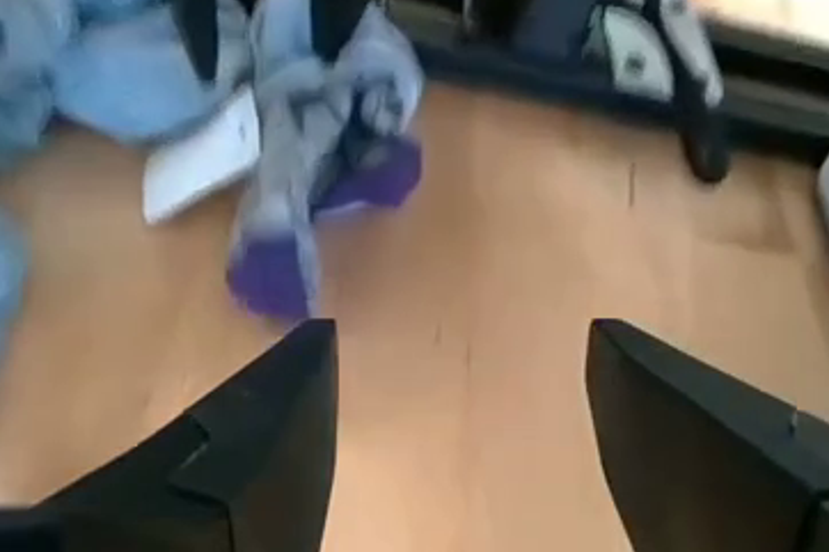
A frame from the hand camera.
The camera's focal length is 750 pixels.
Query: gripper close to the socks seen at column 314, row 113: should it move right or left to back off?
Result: Right
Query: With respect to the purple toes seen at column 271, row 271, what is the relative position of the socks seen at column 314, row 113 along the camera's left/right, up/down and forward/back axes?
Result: 11 mm to the right, 52 mm up, 20 mm forward
